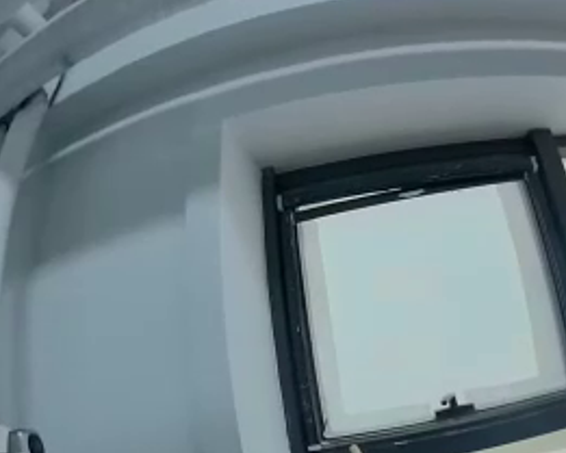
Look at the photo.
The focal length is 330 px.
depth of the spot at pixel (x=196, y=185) 86.0cm from the camera.
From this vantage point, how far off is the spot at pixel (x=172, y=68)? I'd estimate 102.8cm.
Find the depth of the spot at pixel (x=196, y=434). 63.0cm from the camera.
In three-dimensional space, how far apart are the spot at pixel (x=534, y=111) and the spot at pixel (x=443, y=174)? They're about 36.1cm apart.
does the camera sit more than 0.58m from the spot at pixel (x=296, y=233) Yes
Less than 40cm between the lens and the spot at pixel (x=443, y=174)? No
